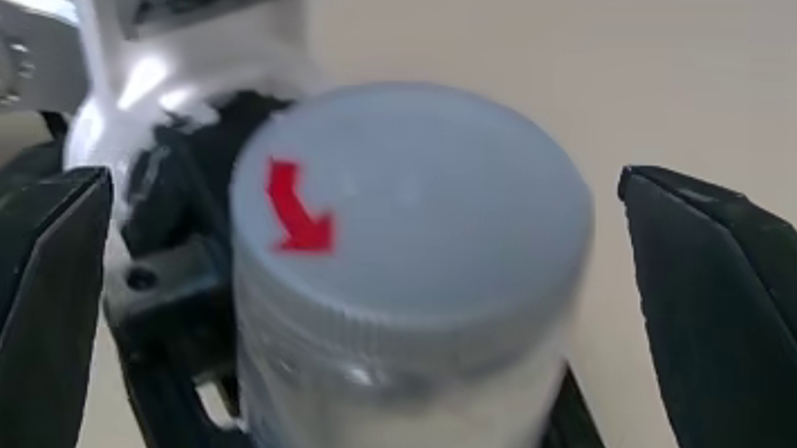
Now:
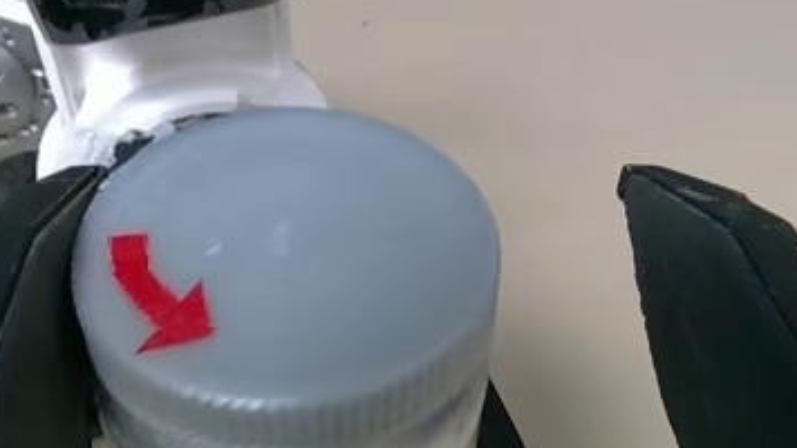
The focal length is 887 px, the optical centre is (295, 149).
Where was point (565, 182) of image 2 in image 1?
hidden
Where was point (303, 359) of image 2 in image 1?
moved
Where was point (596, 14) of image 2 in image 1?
[553, 14]
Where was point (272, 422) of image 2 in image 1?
moved
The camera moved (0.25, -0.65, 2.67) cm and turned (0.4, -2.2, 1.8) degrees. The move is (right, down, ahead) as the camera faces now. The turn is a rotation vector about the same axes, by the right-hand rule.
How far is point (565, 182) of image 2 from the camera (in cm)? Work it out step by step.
Same point in image 1: hidden, so can't triangulate
Estimated depth: about 38.7 cm
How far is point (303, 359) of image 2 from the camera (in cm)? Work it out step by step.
Same point in image 1: it moved, so can't triangulate
Estimated depth: about 9.4 cm
